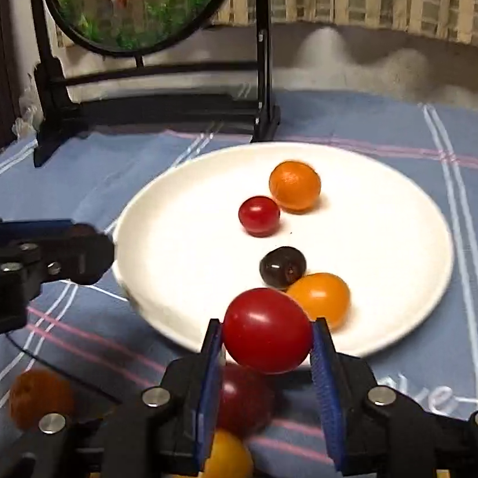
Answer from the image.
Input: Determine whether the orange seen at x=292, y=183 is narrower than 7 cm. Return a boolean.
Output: True
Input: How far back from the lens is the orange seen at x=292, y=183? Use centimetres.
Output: 29.4 cm
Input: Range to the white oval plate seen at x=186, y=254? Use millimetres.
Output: 275 mm
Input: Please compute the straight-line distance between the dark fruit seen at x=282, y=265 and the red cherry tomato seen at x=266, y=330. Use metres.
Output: 0.124 m
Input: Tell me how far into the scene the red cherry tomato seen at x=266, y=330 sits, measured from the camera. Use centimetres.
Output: 10.7 cm
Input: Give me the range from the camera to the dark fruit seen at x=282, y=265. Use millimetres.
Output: 230 mm
